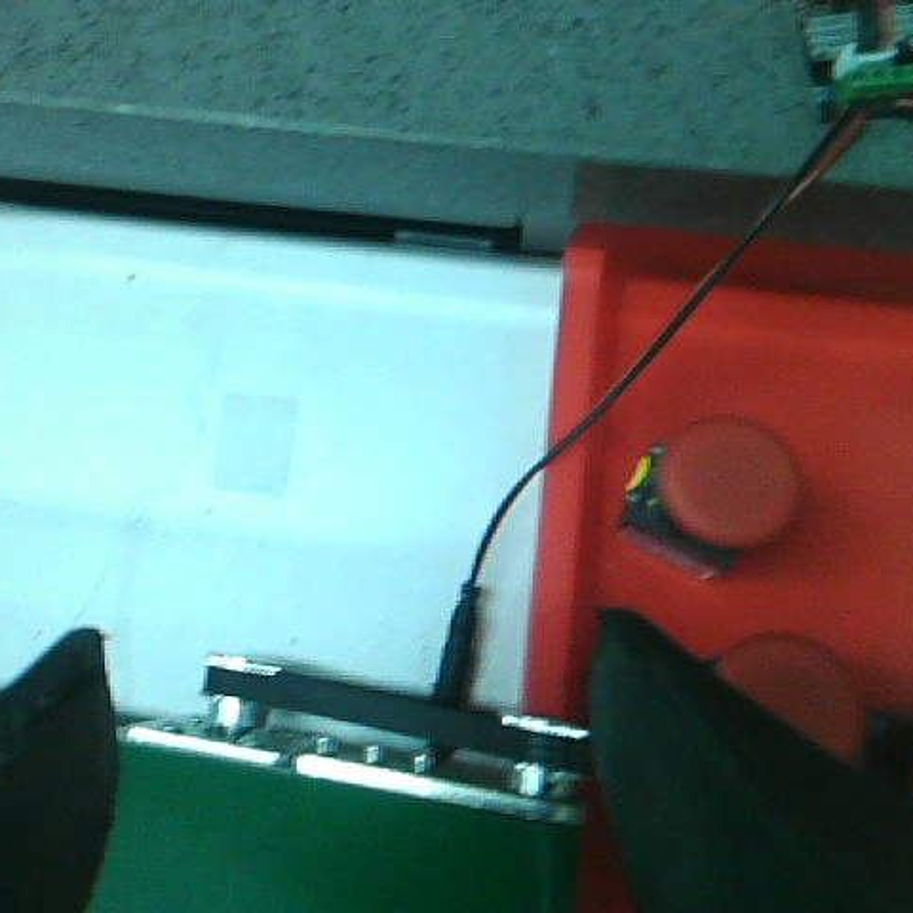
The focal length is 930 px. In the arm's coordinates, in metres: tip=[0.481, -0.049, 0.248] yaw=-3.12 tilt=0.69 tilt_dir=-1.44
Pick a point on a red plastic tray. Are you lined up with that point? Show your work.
Red plastic tray: pixel (862, 364)
Spot straight below the gripper: (417, 724)
Offset right in the picture ~ 0.161 m
Offset up in the picture ~ 0.120 m
Picture right, in the arm's axes = (cos(yaw), sin(yaw)) = (cos(-3.12), sin(-3.12)) = (-1.000, -0.022)
Picture up, in the arm's axes = (-sin(yaw), cos(yaw)) = (0.022, -1.000)
Move = offset right * picture right + offset up * picture up = 0.161 * (-1.000, -0.022) + 0.120 * (0.022, -1.000) = (-0.158, -0.124) m
New position = tip + move = (0.481, -0.049) + (-0.158, -0.124) = (0.323, -0.173) m
Length of the move = sqrt((-0.158)**2 + (-0.124)**2) = 0.201 m
Lined up (within 0.02 m)? 0.201 >= 0.02, so no
